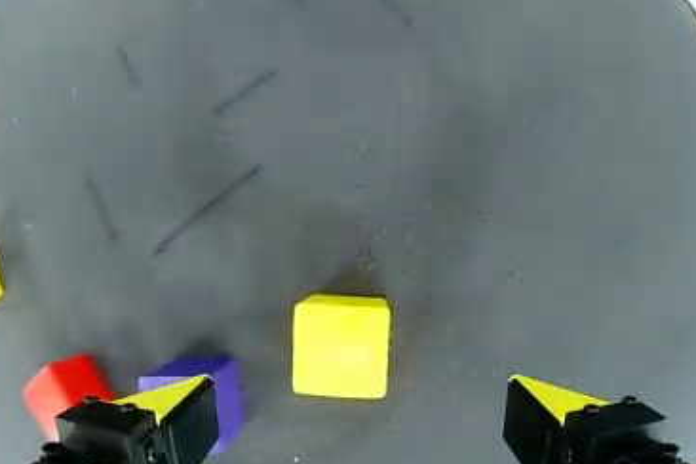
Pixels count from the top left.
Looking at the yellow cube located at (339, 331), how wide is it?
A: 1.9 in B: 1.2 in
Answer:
B
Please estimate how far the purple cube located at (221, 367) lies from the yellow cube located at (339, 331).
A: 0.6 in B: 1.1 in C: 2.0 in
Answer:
C
